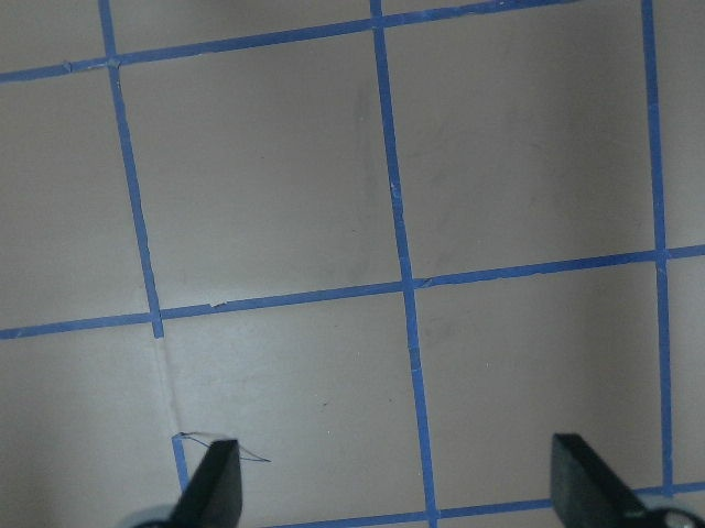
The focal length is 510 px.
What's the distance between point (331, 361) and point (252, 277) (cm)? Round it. 11 cm.
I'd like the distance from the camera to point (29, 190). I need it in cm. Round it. 48 cm.
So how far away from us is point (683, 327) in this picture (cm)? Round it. 49 cm.
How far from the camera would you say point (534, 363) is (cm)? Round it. 50 cm.
